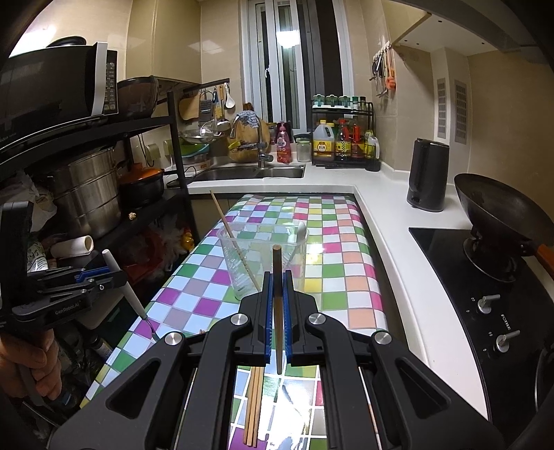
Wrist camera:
Operator: Let me know the depth of the surface at (217,134).
Robot: About 1311 mm from the camera.
Operator: Let me know the depth of the checkered table at (339,263).
Robot: About 486 mm from the camera.
Operator: Let me know the depth of the surface at (131,330).
Robot: About 323 mm from the camera.
Operator: Let me know the depth of the surface at (133,275).
Robot: About 704 mm from the camera.
Operator: Let me know the depth of the surface at (360,236).
Robot: About 590 mm from the camera.
Operator: Let me know the depth of the surface at (288,218).
Robot: About 723 mm from the camera.
